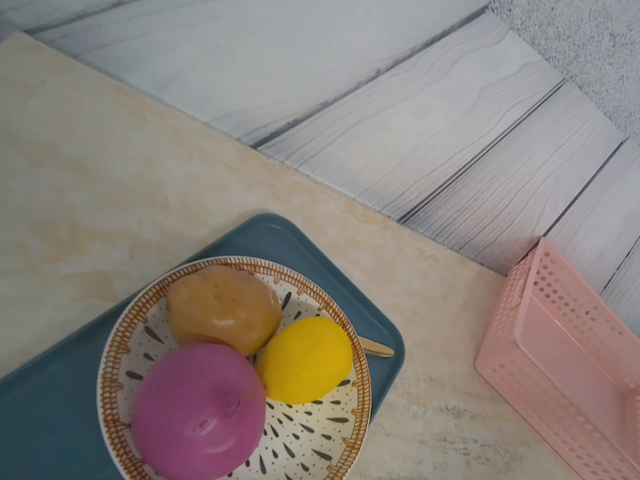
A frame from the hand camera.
- Taking the spot at pixel <530, 114> as the reference, how far behind it is the spot at pixel <369, 221> in depth? In meters, please. Round it.
- 0.08 meters
- Is it the case that the spot at pixel <342, 449> lies farther from the camera than the spot at pixel <577, 340>? True or false?
- false
- Is the spot at pixel <162, 285> less than 0.1 meters out from the lens? True or false?
- false
- Estimate the distance between the camera and the spot at pixel <379, 256>. In meters, please. Round it.
- 0.48 meters
- please estimate depth for the spot at pixel <345, 269>
In meters, please. Round it.
- 0.44 meters
- Give the 3D distance separating the spot at pixel <162, 285> and the spot at pixel <530, 114>. In meters, please. Round it.
- 0.43 meters
- how far is it the spot at pixel <577, 340> to the spot at pixel <379, 256>
In meters, please. Round it.
- 0.40 meters
